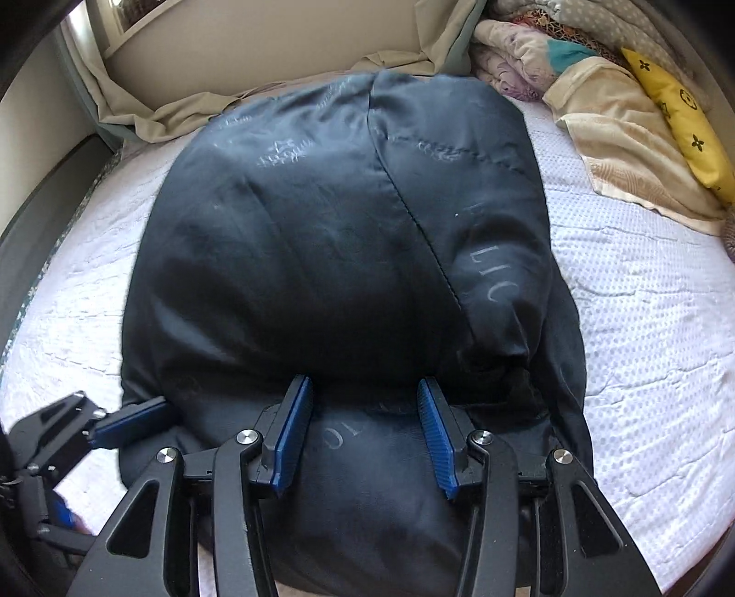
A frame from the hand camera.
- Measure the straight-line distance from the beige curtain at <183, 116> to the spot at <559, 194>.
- 0.944m
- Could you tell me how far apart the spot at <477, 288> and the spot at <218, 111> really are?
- 0.874m
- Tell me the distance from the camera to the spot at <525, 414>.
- 0.103m
